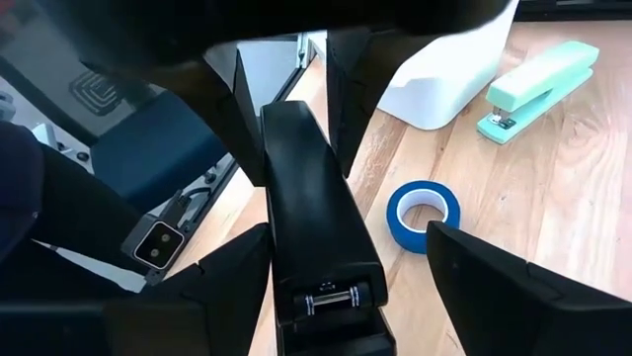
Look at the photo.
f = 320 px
[request] Straight-line check: does the white tray located at (444, 73) lie within 0.52 meters of the fingertips?
A) No
B) Yes
[reply] B
[request] Looking at this wrist camera image, in which direction, left or right, would the mint stapler located at (538, 90) have to be shifted to sit in line with the gripper?
A) left
B) right
[reply] A
